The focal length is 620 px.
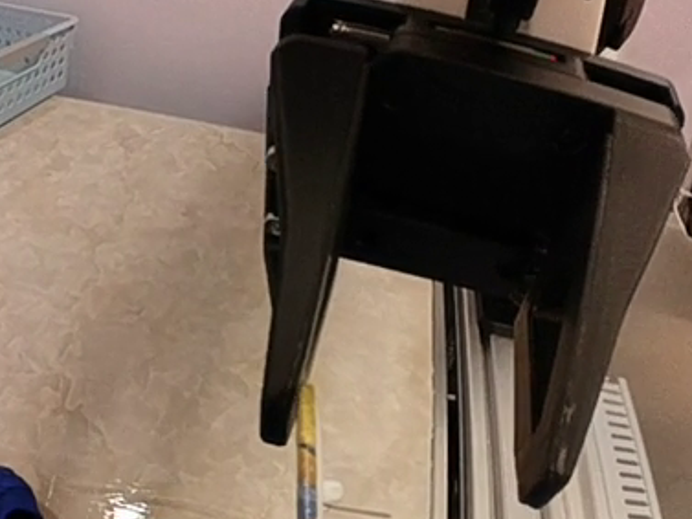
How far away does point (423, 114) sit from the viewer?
13.9cm

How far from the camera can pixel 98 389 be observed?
0.343 meters

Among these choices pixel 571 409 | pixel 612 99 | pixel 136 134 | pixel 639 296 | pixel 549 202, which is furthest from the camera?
pixel 136 134

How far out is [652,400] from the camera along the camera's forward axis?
42.9 cm

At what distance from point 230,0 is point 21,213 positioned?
0.322 metres

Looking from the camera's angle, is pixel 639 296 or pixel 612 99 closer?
pixel 612 99

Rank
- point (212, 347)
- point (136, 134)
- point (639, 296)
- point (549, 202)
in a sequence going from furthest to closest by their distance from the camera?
point (136, 134), point (639, 296), point (212, 347), point (549, 202)

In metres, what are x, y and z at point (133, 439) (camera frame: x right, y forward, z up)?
(-0.113, 0.322, -0.097)

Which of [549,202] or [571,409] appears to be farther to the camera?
[549,202]

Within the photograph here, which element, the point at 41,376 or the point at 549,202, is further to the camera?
the point at 41,376

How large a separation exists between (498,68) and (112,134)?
1.720 ft

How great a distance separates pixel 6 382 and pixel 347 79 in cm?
30.3

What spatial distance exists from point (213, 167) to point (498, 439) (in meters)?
0.345

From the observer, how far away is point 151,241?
46.5 centimetres

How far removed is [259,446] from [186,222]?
21.5 centimetres

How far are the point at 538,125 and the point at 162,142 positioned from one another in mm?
509

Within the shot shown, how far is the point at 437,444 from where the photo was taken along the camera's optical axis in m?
0.366

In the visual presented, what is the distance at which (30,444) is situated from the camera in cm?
30.2

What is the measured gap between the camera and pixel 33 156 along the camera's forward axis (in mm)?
525

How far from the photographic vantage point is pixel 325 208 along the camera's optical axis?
4.48 inches

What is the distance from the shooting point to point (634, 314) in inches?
20.23

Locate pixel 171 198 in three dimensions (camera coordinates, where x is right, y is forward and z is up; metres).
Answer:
(-0.143, 0.513, 0.050)

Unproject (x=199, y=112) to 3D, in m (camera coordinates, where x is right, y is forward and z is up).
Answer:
(-0.166, 0.707, 0.168)
